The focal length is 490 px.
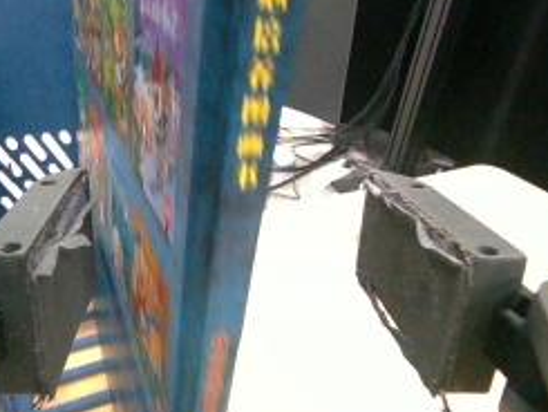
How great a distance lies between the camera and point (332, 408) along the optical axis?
312mm

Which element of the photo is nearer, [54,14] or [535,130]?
[54,14]

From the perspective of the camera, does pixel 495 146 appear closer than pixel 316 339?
No

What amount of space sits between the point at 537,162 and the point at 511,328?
5.179 feet

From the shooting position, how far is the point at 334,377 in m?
0.333

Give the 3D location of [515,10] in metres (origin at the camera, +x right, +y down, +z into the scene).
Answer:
(0.635, -0.523, 1.415)

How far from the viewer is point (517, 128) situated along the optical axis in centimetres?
150.6

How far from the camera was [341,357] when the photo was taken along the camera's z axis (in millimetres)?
349

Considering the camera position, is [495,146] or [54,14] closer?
[54,14]

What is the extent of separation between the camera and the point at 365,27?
161.8cm

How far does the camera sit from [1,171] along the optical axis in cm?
28.1

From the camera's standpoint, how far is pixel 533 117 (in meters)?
1.465

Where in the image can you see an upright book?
(168, 166)

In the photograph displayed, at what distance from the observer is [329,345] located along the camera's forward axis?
357mm

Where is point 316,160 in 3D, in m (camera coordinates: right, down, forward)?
(0.158, -0.180, 1.959)

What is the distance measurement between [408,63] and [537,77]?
0.373 metres

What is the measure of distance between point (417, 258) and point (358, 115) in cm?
179.4

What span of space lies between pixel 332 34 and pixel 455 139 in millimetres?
542
